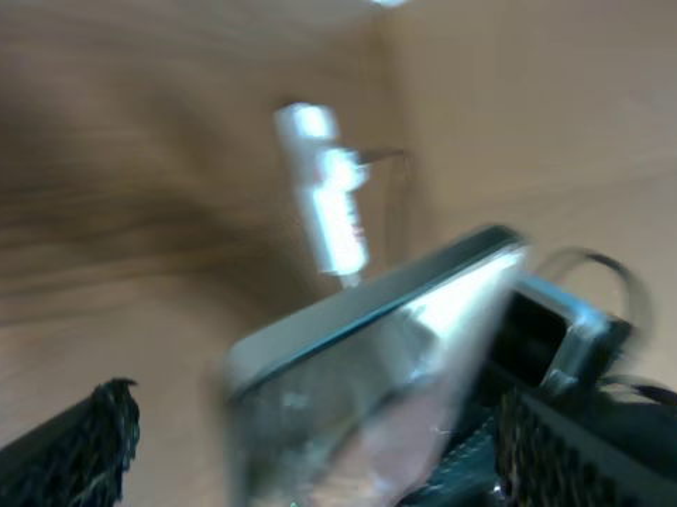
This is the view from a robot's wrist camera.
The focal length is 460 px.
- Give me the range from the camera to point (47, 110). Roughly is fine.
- 299 mm.
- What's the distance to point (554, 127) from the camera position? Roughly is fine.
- 801 mm.
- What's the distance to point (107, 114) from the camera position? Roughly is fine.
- 337 mm.
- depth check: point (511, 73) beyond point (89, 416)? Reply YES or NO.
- YES.
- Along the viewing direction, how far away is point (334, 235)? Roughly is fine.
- 559 mm.
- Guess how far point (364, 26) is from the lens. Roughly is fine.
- 770 mm.
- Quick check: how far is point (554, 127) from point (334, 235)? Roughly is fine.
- 488 mm.
